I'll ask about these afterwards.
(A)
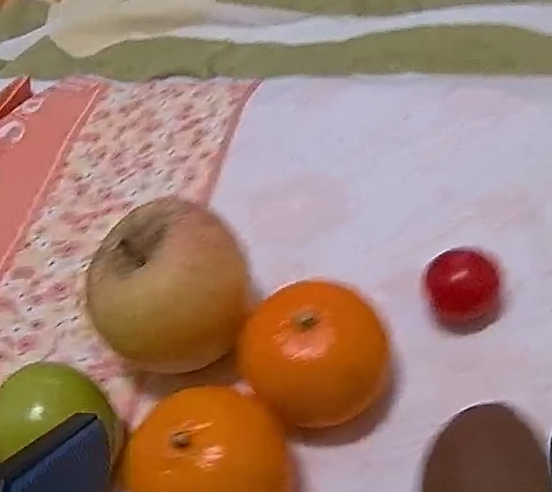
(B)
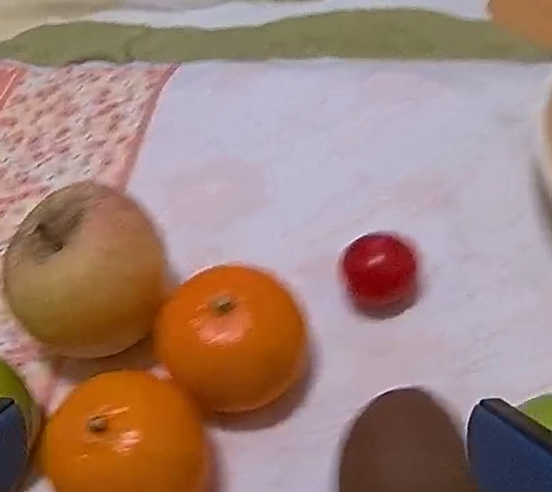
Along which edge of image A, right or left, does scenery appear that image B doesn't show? left
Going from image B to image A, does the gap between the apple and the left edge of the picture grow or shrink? grow
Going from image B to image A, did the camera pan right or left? left
